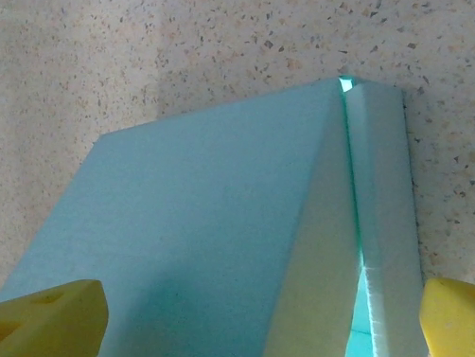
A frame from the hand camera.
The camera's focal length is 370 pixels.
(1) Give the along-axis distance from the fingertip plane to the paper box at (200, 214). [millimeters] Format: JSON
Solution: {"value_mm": 24}
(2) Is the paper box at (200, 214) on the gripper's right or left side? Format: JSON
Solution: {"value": "left"}
